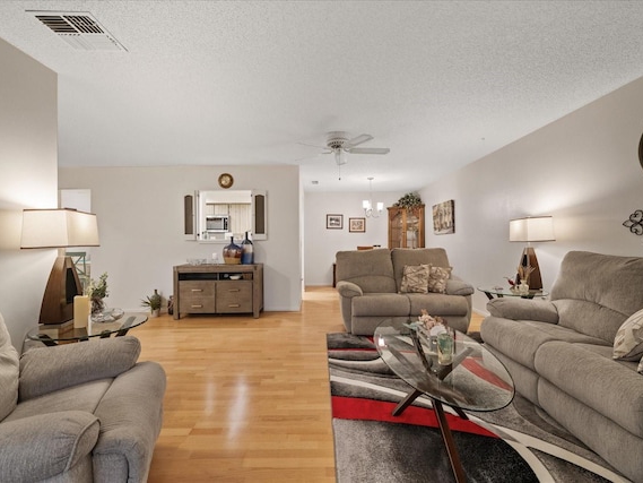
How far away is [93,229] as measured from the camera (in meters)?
2.26

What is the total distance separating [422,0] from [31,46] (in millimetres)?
2464

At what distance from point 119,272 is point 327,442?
4754mm

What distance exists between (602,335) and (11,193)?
407 cm

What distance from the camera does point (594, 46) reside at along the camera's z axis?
6.91ft

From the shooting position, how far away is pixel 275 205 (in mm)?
5236

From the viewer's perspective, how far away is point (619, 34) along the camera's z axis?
1.98 metres

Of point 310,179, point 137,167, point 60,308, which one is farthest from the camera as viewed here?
point 310,179

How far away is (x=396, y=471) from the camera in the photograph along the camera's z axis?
1.57 metres

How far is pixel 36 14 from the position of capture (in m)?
1.77

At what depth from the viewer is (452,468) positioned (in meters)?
1.54

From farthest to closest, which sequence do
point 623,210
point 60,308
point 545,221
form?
point 545,221
point 623,210
point 60,308

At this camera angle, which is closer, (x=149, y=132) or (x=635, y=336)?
(x=635, y=336)

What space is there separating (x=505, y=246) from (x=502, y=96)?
2193 millimetres

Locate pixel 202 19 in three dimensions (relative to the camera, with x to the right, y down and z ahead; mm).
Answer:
(-681, -1274, 1828)

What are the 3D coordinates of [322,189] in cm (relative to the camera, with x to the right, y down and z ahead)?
(3, -125, 764)

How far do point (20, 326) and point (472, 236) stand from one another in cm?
547

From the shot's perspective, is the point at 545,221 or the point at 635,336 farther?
the point at 545,221

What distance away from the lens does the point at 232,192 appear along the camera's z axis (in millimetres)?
5260

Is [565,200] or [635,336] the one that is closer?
[635,336]

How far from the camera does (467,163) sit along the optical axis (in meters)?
5.19

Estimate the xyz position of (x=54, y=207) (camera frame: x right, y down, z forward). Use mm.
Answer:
(-2029, -259, 2424)

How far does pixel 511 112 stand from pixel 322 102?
1900 millimetres
